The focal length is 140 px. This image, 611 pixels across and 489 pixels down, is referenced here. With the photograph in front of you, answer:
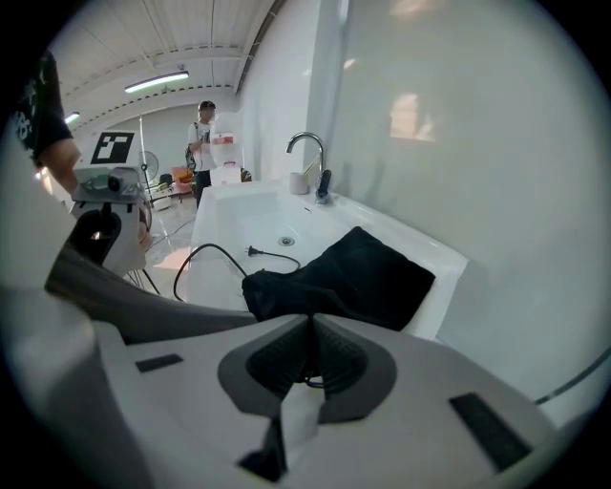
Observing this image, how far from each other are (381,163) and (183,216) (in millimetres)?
3087

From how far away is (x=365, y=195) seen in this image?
0.596 m

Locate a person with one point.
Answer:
(203, 133)

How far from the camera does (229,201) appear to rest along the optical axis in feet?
2.068

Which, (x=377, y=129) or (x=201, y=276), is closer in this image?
(x=201, y=276)

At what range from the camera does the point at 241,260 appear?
1.403 ft

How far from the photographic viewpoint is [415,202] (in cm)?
42.6

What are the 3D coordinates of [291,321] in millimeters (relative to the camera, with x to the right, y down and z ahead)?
(-13, 56, 95)

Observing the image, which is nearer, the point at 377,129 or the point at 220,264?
the point at 220,264

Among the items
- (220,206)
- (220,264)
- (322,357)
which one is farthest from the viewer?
(220,206)

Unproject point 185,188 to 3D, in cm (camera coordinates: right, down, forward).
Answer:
(-310.0, -135.0, 284.3)

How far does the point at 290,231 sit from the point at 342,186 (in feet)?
1.149

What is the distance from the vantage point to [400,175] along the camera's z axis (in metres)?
0.445

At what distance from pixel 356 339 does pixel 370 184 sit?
621 mm

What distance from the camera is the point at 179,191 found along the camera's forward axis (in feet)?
9.234

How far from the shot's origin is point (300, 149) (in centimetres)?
69.5

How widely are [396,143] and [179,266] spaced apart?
193.3cm

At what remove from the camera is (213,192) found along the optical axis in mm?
624
